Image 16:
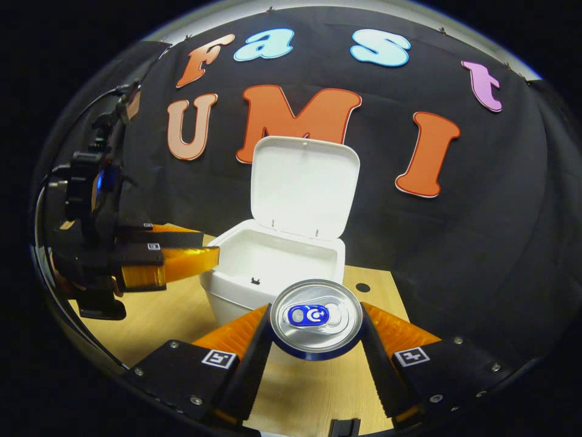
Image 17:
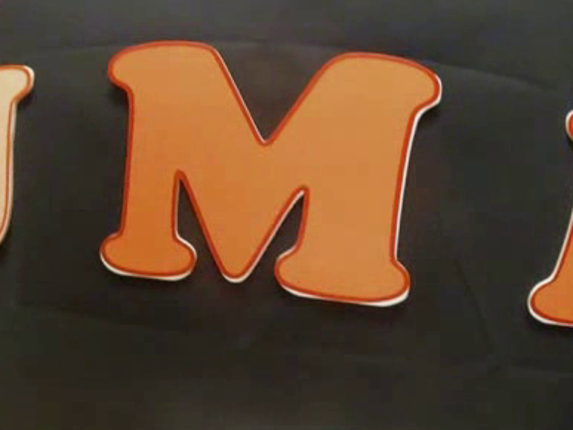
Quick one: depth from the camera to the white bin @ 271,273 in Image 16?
42.0 centimeters
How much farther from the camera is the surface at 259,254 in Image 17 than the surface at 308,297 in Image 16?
39.8 centimeters
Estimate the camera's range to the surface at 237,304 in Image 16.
21.9 centimeters
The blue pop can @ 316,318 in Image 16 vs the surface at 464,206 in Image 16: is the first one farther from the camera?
no
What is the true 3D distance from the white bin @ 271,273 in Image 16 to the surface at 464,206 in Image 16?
61.5 centimeters
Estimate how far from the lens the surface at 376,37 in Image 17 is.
50.5 centimeters
